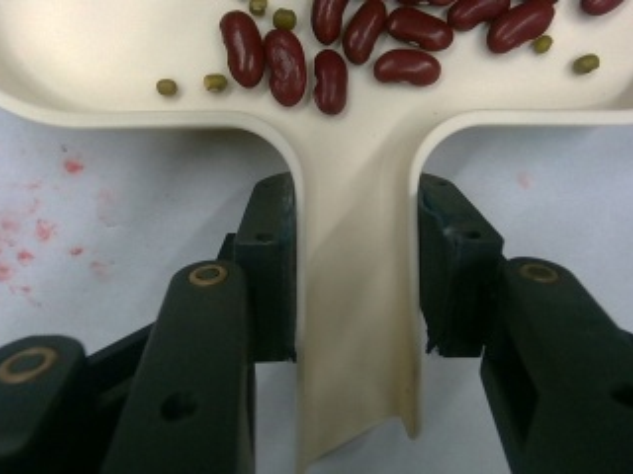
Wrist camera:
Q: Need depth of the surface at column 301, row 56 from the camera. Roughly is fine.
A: 95mm
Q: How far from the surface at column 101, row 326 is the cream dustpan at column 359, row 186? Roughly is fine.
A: 74mm
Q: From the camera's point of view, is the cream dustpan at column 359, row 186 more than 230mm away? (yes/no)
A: No
